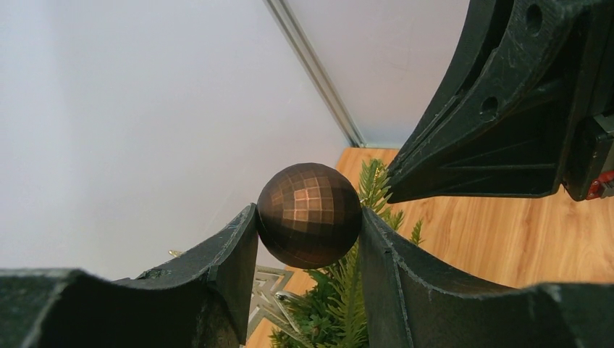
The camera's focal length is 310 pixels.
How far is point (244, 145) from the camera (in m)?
0.61
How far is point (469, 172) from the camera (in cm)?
14.8
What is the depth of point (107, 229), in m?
0.44
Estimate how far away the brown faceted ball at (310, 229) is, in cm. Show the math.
Real size ≈ 4.5 cm
Opposite edges: (307, 163), (312, 268)
Apparent size = √((312 − 307)² + (268 − 163)²) = 105 px
Depth = focal length × real size / apparent size = 310 × 4.5 / 105 = 13.3 cm
